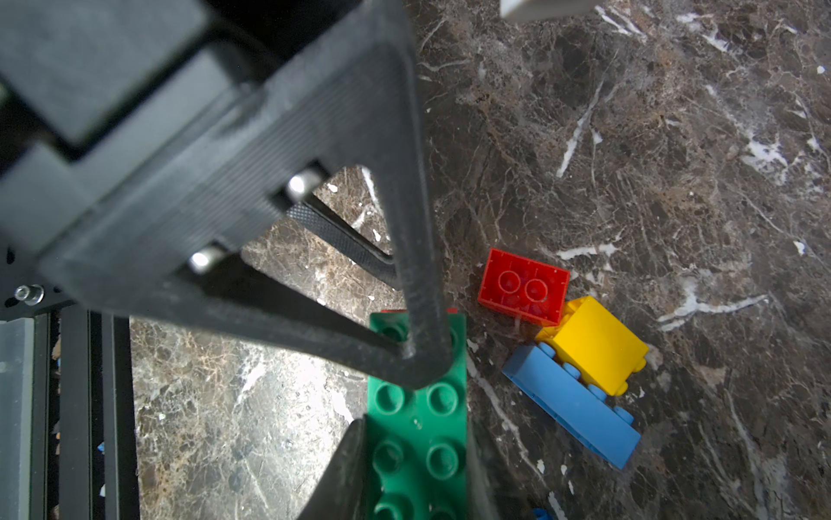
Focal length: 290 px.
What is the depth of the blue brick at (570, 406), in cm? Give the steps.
Physical size ≈ 2.2 cm
Endpoints: (559, 422), (585, 386)
Size in the image = √((585 − 559)² + (422 − 386)²) = 44 px
Depth = focal length × physical size ÷ size in the image = 290 × 2.2 ÷ 44 = 14.5 cm
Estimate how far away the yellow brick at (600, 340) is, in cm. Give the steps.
Physical size ≈ 3.3 cm
Endpoints: (577, 367), (618, 320)
Size in the image = √((618 − 577)² + (367 − 320)²) = 62 px
Depth = focal length × physical size ÷ size in the image = 290 × 3.3 ÷ 62 = 15.4 cm
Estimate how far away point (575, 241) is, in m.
0.199
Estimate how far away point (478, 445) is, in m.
0.079
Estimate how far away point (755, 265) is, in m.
0.190
